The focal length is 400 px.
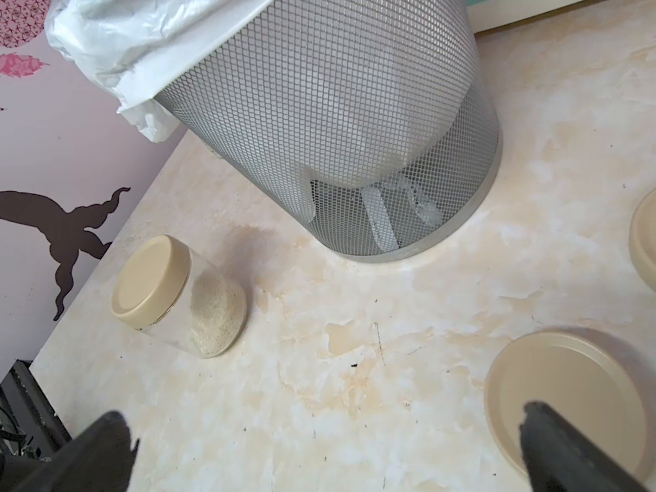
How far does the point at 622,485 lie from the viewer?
72mm

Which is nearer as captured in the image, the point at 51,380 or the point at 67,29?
the point at 67,29

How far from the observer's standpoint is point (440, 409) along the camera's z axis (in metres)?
0.29

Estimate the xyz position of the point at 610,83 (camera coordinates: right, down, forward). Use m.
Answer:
(0.242, -0.131, 0.333)

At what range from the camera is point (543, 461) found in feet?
0.31

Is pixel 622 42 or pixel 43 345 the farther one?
pixel 43 345

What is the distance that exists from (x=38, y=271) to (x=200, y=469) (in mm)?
524

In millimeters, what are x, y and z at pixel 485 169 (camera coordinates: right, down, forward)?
(134, -62, 338)

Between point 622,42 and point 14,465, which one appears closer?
point 622,42

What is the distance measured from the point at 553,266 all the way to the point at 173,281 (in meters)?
0.31

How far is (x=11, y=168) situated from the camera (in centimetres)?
65.0

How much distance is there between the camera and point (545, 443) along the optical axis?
0.301 feet

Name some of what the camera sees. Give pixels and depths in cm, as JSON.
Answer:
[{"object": "moldy rice", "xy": [216, 319], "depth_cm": 40.6}]

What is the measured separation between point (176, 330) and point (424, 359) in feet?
0.75

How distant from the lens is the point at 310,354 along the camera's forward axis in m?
0.38

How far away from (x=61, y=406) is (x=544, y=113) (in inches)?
26.30

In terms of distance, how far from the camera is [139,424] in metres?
0.46

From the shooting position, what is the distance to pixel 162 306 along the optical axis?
0.36m
